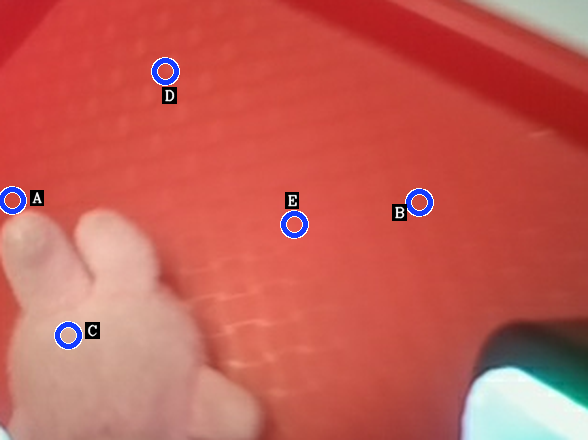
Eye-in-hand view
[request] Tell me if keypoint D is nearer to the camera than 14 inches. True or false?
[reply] true
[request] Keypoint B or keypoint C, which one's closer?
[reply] keypoint C
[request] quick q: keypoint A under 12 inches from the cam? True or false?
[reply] true
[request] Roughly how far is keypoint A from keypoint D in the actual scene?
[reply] 2.2 inches
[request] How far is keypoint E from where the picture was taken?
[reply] 6.3 inches
